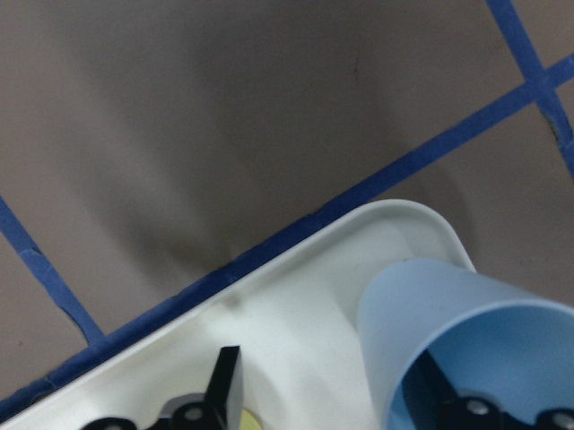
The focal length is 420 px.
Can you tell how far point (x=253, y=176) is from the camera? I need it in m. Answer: It's roughly 0.193 m from the lens.
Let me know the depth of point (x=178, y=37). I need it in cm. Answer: It's about 18.1 cm away.
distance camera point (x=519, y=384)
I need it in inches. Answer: Roughly 6.3 in.
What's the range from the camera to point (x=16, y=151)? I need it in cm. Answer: It's 18.5 cm away.
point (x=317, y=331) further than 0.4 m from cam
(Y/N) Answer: N
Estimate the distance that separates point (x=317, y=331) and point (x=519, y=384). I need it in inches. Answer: The distance is about 3.5 in.
